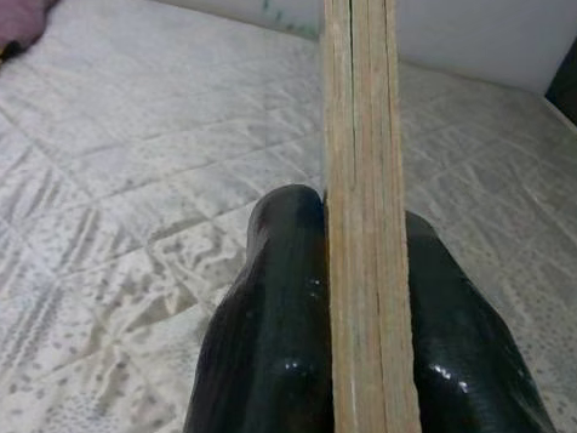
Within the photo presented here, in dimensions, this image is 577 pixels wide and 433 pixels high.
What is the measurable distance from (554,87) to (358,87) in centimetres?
149.9

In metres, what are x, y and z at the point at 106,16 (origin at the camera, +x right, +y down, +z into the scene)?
(-0.386, -0.424, 1.030)

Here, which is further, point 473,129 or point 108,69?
point 473,129

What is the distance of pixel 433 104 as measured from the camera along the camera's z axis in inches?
43.87

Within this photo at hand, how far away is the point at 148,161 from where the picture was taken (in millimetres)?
676

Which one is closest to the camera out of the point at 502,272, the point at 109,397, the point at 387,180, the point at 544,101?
the point at 387,180

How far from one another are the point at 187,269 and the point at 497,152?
735mm

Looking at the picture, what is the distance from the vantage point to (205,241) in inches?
22.93

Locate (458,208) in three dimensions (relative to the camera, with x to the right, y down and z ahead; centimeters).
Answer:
(27.6, -1.4, 78.5)

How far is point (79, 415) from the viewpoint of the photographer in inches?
15.72

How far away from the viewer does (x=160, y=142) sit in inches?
28.34

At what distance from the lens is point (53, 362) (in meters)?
0.427

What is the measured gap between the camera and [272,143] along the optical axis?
2.601 feet

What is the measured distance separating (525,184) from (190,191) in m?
0.639

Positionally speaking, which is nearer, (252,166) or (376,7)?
(376,7)

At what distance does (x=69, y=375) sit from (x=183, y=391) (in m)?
0.094

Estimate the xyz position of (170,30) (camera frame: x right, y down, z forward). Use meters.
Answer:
(-0.256, -0.402, 1.052)

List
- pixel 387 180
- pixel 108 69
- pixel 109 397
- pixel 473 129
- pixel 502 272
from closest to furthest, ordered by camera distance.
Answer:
pixel 387 180, pixel 109 397, pixel 502 272, pixel 108 69, pixel 473 129

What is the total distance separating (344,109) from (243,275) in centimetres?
3.0

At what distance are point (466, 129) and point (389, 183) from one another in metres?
1.076

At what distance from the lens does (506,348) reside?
0.209ft

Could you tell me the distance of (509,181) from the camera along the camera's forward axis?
35.78 inches
